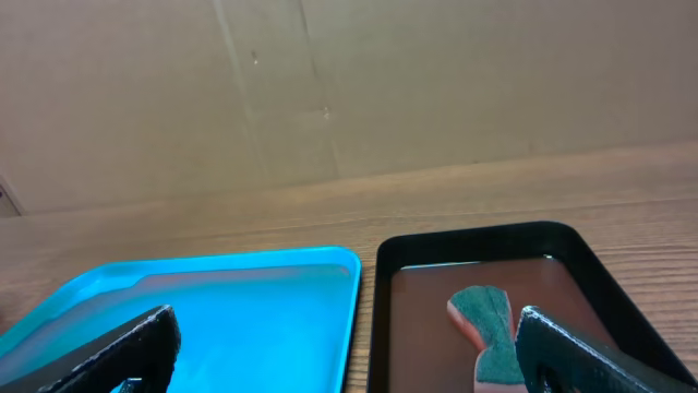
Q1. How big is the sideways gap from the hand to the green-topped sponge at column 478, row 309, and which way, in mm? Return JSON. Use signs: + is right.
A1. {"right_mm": 105}

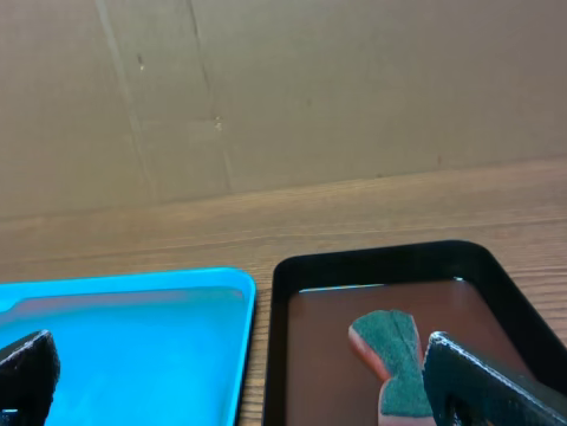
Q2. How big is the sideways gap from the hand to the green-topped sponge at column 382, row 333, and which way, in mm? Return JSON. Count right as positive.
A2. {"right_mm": 106}

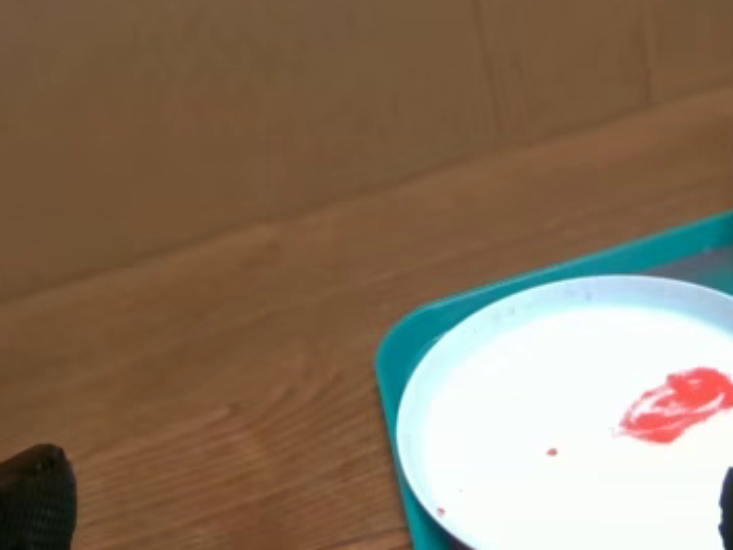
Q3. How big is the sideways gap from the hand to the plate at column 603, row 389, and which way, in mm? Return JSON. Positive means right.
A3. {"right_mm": 98}

